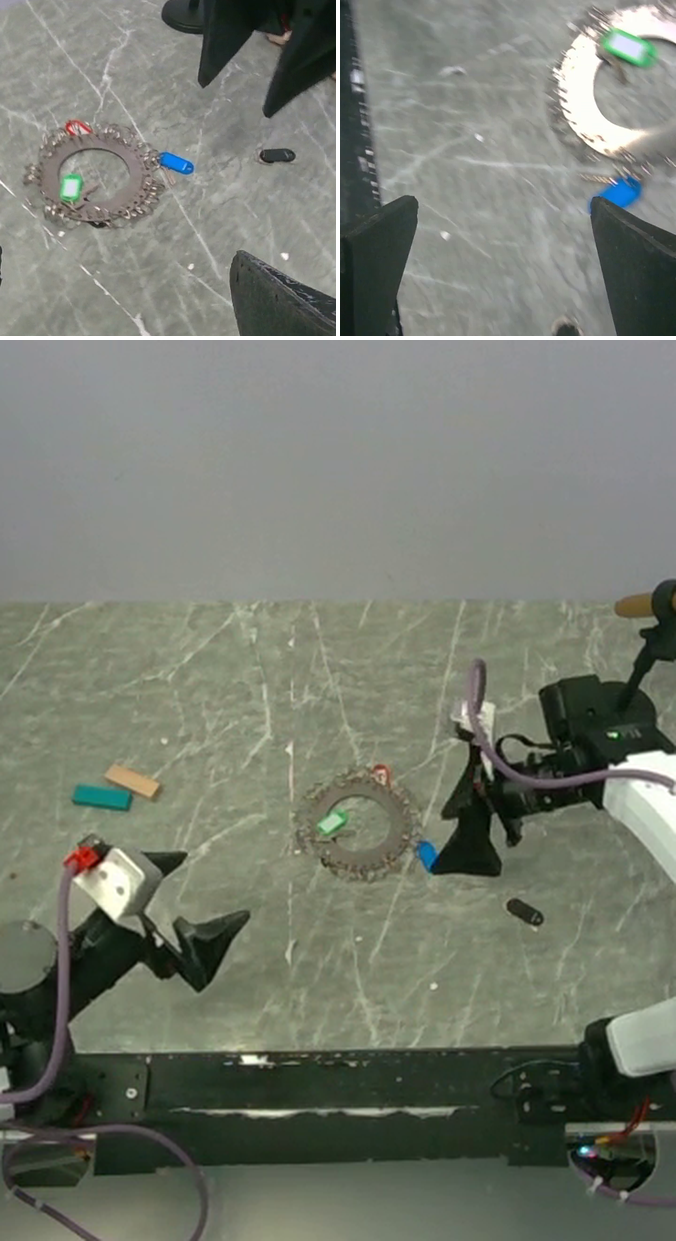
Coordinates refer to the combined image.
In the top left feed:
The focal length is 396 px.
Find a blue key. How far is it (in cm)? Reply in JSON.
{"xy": [175, 162], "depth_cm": 49.4}
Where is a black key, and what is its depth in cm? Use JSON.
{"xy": [277, 156], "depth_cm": 51.3}
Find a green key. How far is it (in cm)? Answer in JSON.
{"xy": [70, 187], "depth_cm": 45.6}
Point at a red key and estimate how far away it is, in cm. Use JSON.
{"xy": [77, 127], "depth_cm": 52.1}
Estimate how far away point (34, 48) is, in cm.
63.0
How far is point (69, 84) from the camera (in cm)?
58.1
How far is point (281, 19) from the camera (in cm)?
35.9
